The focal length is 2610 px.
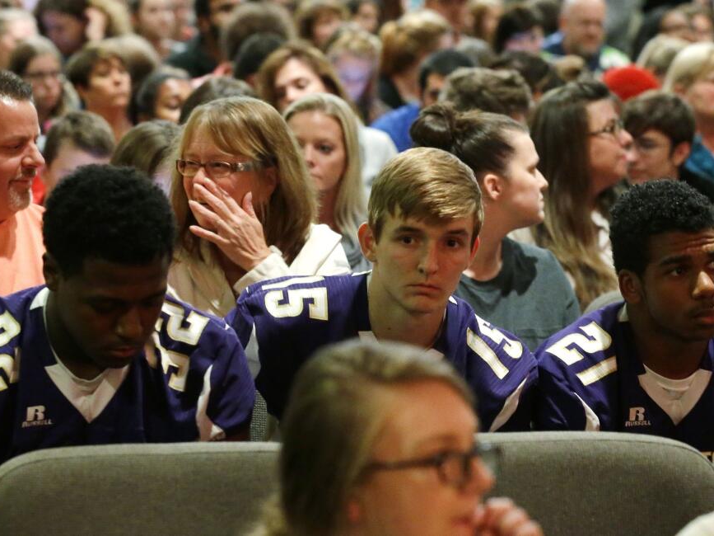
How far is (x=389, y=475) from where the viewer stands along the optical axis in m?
3.45

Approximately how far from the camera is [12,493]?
4.73 meters

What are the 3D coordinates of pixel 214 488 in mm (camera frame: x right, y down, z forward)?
(-267, 412, 4887)

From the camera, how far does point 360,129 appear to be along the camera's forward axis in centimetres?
1058

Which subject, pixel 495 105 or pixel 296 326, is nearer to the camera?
pixel 296 326

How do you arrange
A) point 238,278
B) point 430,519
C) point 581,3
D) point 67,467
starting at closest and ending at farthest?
1. point 430,519
2. point 67,467
3. point 238,278
4. point 581,3

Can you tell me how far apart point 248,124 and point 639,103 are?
13.8 feet

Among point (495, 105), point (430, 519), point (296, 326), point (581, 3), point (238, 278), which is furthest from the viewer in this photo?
point (581, 3)

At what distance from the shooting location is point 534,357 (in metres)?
6.24

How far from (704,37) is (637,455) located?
45.1ft

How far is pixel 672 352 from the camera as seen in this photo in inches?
243

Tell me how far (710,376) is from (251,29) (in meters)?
8.85

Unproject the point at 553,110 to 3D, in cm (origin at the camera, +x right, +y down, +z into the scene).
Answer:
(73, -59, 976)

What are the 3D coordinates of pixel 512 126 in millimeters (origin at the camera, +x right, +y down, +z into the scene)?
(487, -441, 8150)

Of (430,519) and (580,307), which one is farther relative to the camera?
(580,307)

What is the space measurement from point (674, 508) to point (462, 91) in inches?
205

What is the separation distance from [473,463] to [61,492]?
4.69ft

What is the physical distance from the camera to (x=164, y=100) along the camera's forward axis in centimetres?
1188

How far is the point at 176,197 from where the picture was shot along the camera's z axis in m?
7.24

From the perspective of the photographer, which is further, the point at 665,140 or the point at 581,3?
the point at 581,3

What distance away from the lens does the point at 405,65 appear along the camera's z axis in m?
14.5

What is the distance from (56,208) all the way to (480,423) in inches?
48.8

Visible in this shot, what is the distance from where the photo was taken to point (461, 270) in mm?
6114
